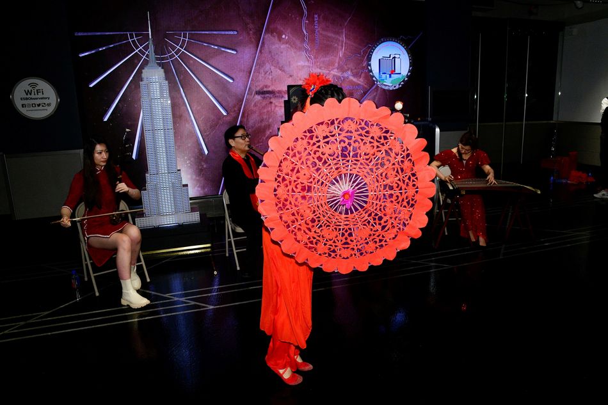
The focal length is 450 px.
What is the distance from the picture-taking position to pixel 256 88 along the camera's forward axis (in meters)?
7.11

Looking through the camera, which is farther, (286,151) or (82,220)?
(82,220)

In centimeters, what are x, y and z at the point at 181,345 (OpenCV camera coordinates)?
(-82, 95, 302)

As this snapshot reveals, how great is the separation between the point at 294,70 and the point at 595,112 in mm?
7108

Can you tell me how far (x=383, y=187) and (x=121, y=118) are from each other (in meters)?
5.61

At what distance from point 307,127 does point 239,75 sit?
545 cm

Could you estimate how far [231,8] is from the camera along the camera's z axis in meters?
6.82

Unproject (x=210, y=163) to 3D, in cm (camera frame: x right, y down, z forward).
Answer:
(-146, -61, 708)

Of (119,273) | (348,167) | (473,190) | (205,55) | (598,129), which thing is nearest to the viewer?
(348,167)

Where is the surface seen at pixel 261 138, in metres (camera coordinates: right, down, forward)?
(-0.68, -1.03, 7.25)

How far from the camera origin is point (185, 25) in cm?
666

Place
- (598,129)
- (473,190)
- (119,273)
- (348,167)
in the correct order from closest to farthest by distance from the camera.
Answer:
(348,167) → (119,273) → (473,190) → (598,129)

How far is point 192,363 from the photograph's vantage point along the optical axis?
278 centimetres

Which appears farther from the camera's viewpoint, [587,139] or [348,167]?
[587,139]

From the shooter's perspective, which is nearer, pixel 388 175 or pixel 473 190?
pixel 388 175

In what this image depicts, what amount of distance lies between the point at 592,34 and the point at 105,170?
10533 mm

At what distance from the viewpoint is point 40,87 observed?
606 cm

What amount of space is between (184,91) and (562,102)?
889 centimetres

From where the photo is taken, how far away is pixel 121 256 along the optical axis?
12.1 feet

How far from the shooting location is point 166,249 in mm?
5020

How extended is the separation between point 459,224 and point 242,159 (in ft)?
9.12

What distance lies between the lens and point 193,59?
6.76 metres

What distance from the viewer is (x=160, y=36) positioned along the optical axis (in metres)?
6.57
